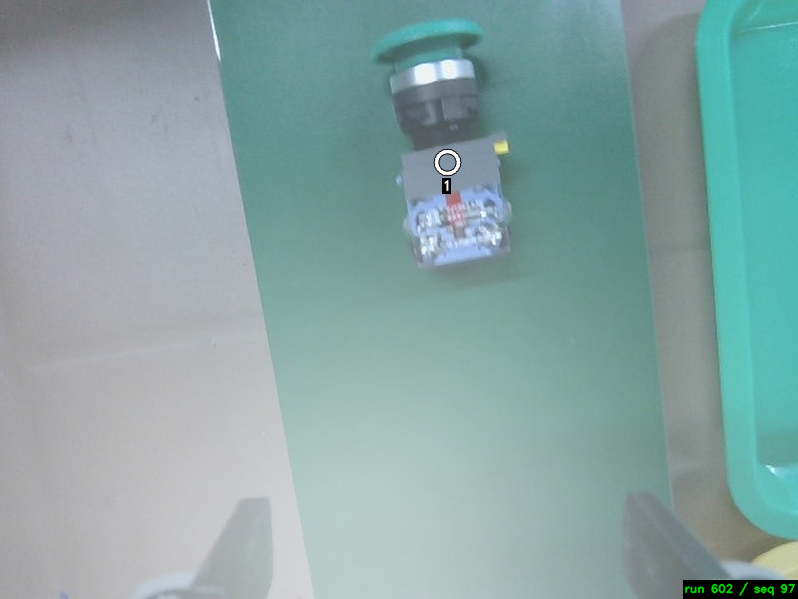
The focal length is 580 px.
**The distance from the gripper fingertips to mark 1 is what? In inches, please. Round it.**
4

